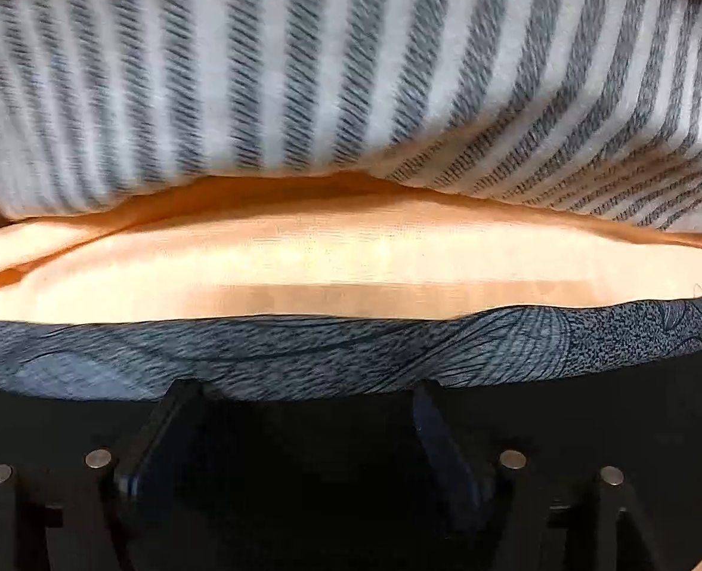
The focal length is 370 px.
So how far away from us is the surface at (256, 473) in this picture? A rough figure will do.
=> Approximately 117 mm
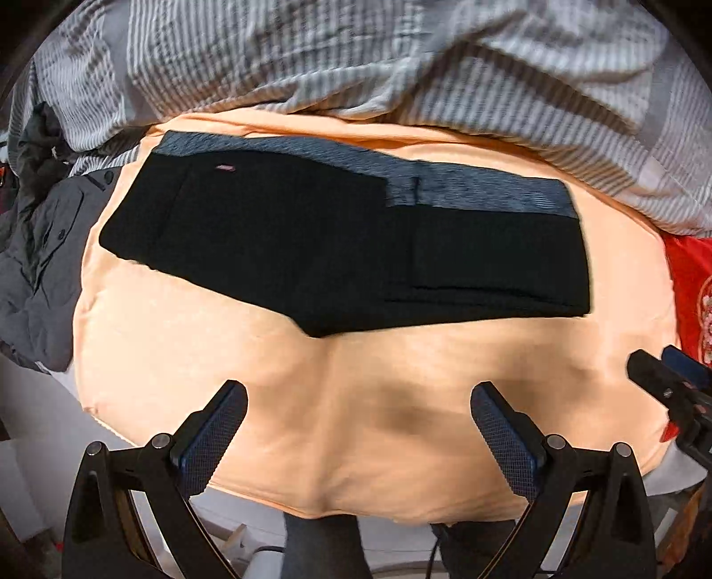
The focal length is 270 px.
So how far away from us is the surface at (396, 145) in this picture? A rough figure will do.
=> Approximately 315 mm
